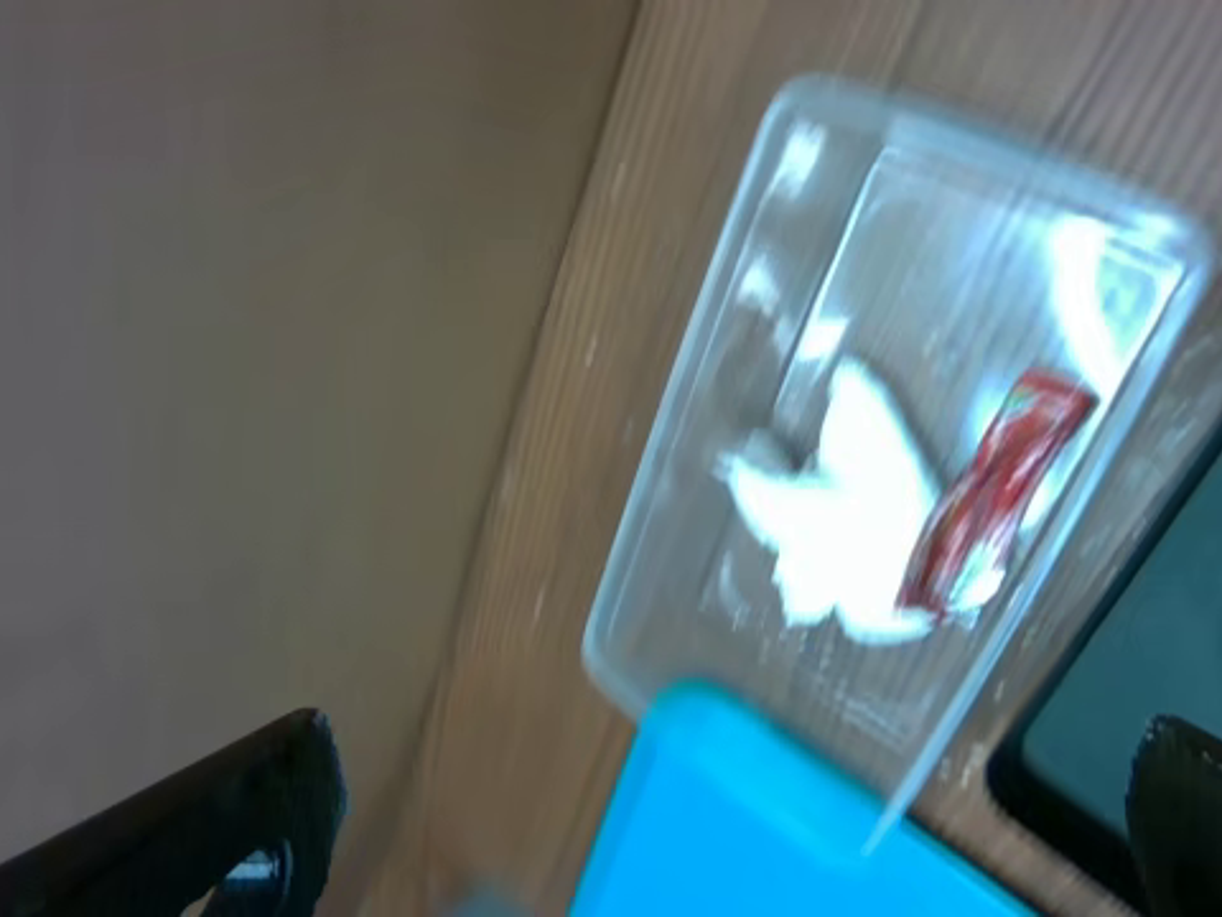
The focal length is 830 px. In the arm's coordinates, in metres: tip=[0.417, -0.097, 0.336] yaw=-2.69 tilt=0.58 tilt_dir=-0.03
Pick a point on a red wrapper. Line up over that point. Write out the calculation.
Red wrapper: pixel (968, 538)
Going straight down, the gripper lands at: (1102, 420)
Gap right in the picture ≈ -0.053 m
Gap up in the picture ≈ -0.059 m
Picture right, in the arm's axes = (cos(yaw), sin(yaw)) = (cos(-2.69), sin(-2.69)) = (-0.900, -0.436)
Picture up, in the arm's axes = (-sin(yaw), cos(yaw)) = (0.436, -0.900)
Move = gap right × picture right + gap up × picture up = -0.053 × (-0.900, -0.436) + (-0.059) × (0.436, -0.900) = (0.022, 0.076) m
Goal = tip + move = (0.417, -0.097) + (0.022, 0.076) = (0.439, -0.021) m
Distance to move = √(0.022² + 0.076²) = 0.079 m
Lined up to begin with (within 0.02 m)? 0.079 ≥ 0.02, so no
